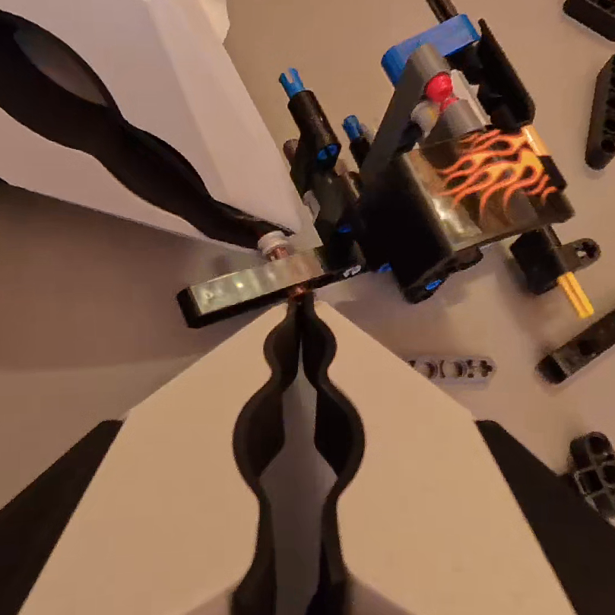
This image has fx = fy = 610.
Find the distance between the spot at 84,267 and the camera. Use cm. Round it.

around 18 centimetres

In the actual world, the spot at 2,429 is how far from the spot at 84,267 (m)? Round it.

around 0.05 metres

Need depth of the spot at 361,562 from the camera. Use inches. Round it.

around 3 inches

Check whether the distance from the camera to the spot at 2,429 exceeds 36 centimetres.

no

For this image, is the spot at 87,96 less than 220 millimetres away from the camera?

yes

